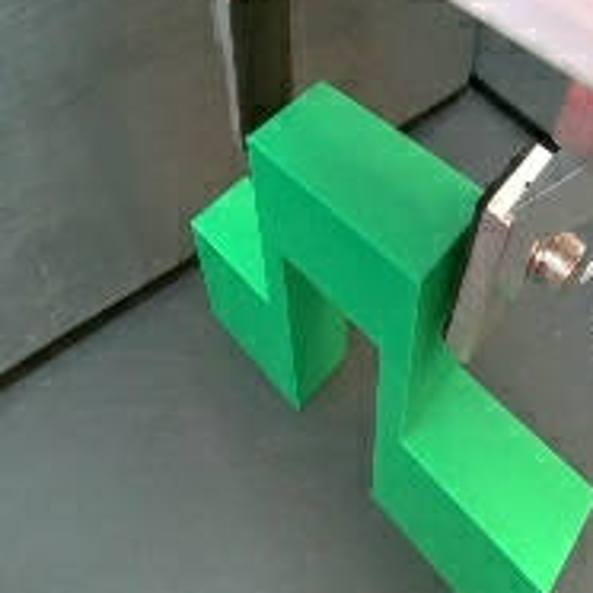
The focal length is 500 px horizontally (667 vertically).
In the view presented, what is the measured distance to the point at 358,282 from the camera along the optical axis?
0.130 meters

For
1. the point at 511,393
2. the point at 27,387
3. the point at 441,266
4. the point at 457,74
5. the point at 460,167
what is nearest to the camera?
the point at 441,266

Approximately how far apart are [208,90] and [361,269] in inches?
6.07

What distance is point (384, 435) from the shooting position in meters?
0.159

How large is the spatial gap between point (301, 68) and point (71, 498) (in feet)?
0.619

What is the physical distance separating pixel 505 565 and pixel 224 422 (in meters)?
0.119

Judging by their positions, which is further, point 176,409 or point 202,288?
point 202,288

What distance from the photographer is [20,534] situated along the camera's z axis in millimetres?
195

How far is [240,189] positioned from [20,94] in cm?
10.0

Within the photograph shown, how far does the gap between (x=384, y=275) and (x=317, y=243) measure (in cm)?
2.5

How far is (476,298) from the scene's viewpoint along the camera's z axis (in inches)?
4.68

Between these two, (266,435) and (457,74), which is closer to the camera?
(266,435)

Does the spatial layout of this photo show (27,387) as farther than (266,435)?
Yes

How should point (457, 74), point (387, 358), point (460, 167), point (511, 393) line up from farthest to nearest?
1. point (457, 74)
2. point (460, 167)
3. point (511, 393)
4. point (387, 358)

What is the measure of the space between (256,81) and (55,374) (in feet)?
0.469

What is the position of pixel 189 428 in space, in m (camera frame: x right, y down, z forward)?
(-0.045, 0.042, 0.212)

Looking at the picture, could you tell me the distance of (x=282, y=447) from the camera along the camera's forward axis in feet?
0.669

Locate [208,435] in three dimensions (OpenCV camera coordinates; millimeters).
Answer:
(-36, 44, 210)

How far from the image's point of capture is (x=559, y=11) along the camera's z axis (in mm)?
65

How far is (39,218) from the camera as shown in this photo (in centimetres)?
22.6

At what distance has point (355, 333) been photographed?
23.0 cm

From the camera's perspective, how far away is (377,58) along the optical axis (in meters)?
0.281

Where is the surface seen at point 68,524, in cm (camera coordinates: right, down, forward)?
(-8.8, 6.6, 19.5)
